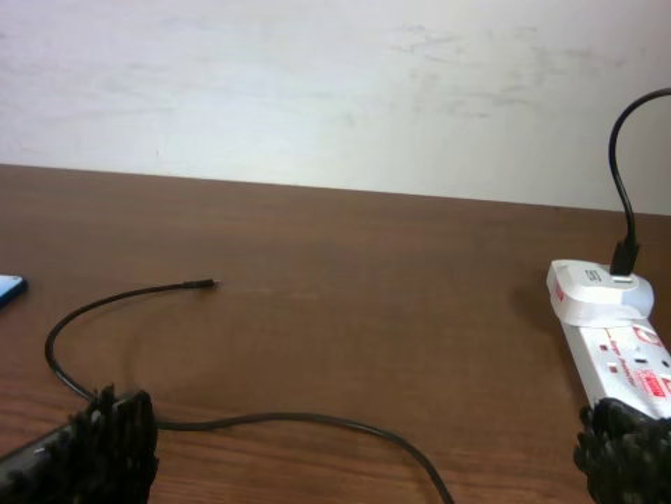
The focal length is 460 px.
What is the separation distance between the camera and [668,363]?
301 millimetres

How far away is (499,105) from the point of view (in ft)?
1.772

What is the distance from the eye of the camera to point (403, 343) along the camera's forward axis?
360 mm

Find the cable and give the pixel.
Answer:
[283, 417]

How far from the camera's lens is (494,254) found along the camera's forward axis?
1.576 ft

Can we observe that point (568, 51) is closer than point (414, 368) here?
No

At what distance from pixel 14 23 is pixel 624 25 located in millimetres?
727

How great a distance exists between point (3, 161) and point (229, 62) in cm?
38.7

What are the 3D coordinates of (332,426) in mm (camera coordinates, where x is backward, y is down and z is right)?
(-294, 112, -1)

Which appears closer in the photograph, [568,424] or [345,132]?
[568,424]

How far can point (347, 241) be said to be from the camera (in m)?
0.505

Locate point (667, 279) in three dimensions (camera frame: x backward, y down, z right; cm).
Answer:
(-43.8, 2.8, 34.4)

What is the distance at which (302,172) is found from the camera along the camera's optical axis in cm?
63.0

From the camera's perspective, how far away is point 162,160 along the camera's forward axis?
0.655 meters

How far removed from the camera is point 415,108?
0.560 metres

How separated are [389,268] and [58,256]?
33.1cm

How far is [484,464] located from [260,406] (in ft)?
0.485

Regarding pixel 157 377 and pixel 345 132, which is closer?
pixel 157 377
